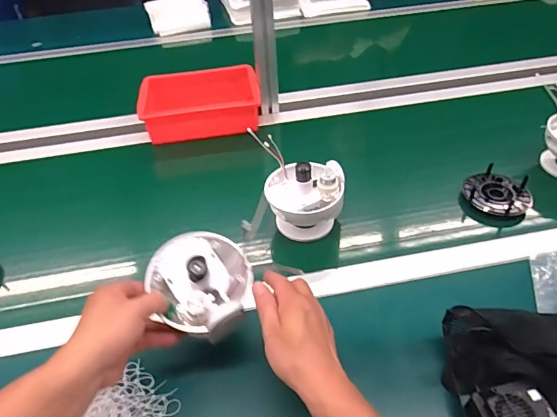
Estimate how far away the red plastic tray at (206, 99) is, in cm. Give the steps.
Edge pixels: (136, 112), (260, 97)
Actual size: about 26.8 cm
Apparent size = sqrt((260 - 136)^2 + (112 - 97)^2) = 125 px
Focal length: about 410 px
Distance from the camera = focal length * actual size / apparent size = 410 * 26.8 / 125 = 87.9 cm
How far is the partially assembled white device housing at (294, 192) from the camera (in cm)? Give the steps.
Edge pixels: (250, 127), (250, 237)
Actual size: about 17.3 cm
Apparent size = 237 - 127 = 110 px
Distance from the camera = focal length * actual size / apparent size = 410 * 17.3 / 110 = 64.5 cm
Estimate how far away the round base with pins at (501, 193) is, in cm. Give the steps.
Edge pixels: (461, 193), (531, 193)
Actual size: about 11.6 cm
Apparent size = 531 - 461 = 70 px
Distance from the camera = focal length * actual size / apparent size = 410 * 11.6 / 70 = 67.9 cm
